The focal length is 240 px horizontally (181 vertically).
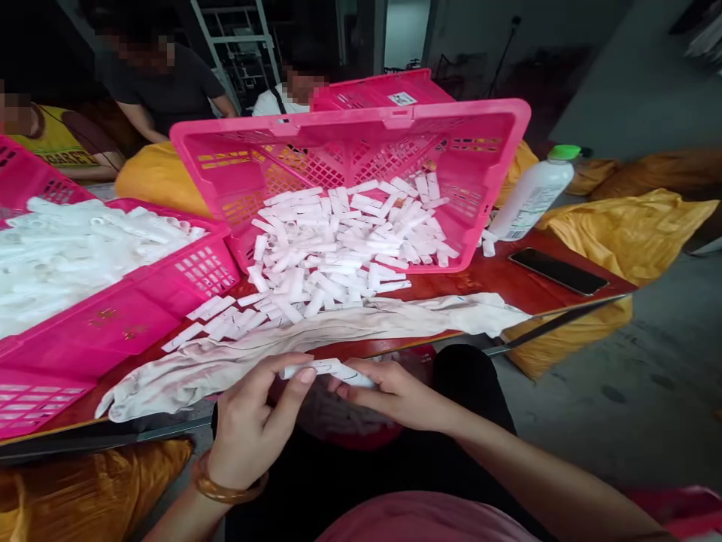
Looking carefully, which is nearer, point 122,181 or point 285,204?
point 285,204

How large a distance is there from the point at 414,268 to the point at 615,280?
0.388 metres

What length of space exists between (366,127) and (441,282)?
16.63 inches

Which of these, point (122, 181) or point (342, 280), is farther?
point (122, 181)

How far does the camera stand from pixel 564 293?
1.579 feet

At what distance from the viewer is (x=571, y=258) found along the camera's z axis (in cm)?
53.4

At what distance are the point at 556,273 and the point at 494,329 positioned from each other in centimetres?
69.4

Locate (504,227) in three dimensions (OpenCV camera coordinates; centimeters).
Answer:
(33.5, -13.5, 58.0)

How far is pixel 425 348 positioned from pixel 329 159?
2.207ft

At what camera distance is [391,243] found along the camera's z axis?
51.8 cm

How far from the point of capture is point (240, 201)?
0.458 meters

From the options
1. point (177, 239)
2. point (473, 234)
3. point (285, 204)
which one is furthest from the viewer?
point (285, 204)

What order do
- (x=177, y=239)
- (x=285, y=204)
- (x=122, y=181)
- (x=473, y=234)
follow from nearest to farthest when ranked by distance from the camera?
(x=177, y=239)
(x=473, y=234)
(x=285, y=204)
(x=122, y=181)

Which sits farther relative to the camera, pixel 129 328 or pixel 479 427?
pixel 129 328

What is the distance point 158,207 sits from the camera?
17.68 inches

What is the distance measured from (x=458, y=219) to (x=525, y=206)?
6.36 inches

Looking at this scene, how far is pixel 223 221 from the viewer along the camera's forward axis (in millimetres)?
409

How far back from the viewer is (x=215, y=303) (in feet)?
1.470

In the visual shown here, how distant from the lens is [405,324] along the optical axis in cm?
40.4

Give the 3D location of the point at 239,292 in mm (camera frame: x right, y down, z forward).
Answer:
(-265, 63, 496)

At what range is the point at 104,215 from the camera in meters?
0.356

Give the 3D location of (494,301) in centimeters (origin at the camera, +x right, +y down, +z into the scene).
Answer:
(23.9, 7.3, 44.2)

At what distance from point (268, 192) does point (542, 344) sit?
44.46 inches
